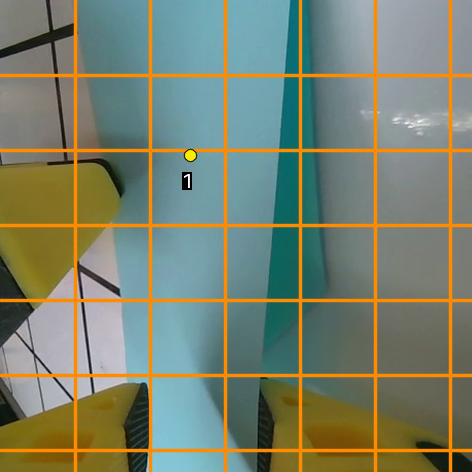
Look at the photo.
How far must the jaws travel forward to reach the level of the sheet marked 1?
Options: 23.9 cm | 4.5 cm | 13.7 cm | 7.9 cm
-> 4.5 cm
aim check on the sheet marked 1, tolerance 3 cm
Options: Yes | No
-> No
